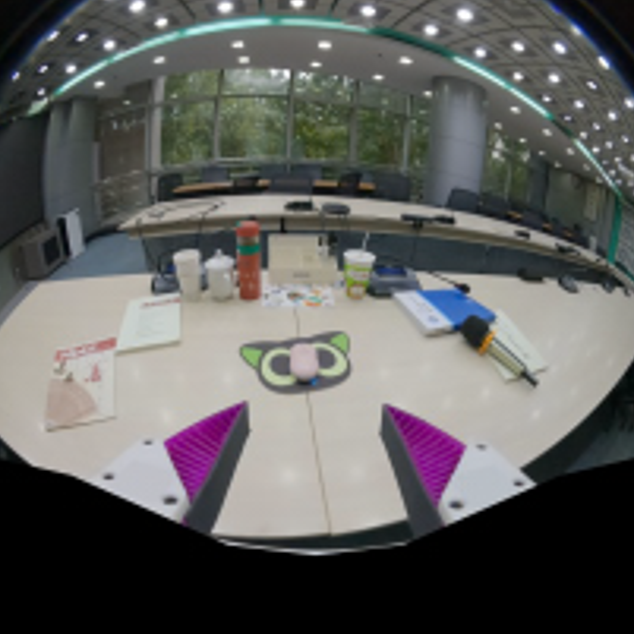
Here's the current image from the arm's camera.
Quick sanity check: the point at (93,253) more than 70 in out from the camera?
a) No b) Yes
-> b
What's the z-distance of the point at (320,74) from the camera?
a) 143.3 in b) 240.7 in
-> a
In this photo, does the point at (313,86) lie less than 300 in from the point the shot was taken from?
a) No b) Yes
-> b
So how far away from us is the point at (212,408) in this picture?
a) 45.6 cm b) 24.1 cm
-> a
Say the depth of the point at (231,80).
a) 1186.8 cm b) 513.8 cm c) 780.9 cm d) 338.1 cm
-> d
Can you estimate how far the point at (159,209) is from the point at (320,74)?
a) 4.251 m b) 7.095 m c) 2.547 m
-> a
